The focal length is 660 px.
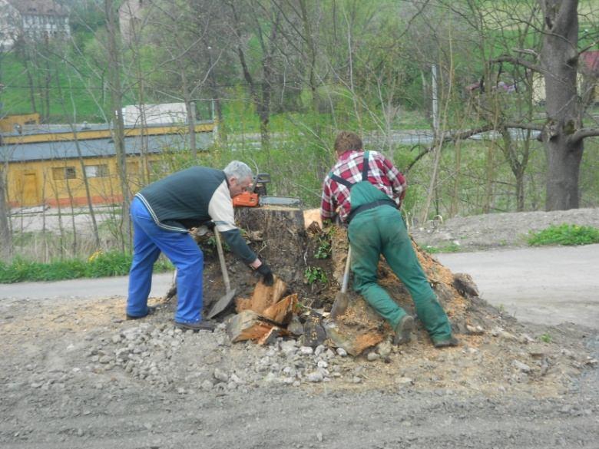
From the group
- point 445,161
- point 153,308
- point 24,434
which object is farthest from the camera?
point 445,161

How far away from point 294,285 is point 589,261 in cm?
551

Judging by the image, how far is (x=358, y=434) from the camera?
431 cm

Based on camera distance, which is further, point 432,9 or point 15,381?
point 432,9

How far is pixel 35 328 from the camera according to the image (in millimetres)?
6340

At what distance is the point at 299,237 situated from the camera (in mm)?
6191

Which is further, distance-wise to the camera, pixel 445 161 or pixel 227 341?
pixel 445 161

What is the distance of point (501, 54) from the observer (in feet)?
55.0

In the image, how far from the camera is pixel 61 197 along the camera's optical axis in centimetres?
2380

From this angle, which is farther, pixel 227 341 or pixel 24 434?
pixel 227 341

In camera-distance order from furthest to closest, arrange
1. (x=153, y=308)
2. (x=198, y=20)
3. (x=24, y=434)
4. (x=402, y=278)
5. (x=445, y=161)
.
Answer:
(x=198, y=20), (x=445, y=161), (x=153, y=308), (x=402, y=278), (x=24, y=434)

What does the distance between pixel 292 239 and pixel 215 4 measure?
1576cm

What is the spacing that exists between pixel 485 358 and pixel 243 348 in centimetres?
197

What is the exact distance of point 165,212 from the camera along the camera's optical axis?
19.0 ft

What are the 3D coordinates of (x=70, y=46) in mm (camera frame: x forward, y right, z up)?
(17406, -6084, 4729)

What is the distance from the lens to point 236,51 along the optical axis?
21.9m

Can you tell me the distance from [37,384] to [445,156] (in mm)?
12511

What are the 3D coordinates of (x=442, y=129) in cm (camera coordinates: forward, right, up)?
(1401, 306, 203)

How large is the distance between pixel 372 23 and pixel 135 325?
14690 mm

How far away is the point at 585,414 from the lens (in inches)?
177

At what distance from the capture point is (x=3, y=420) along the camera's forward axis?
4.73 m

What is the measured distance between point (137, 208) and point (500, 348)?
3.35 m

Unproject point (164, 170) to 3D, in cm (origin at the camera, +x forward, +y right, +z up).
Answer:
(1567, -322, 128)
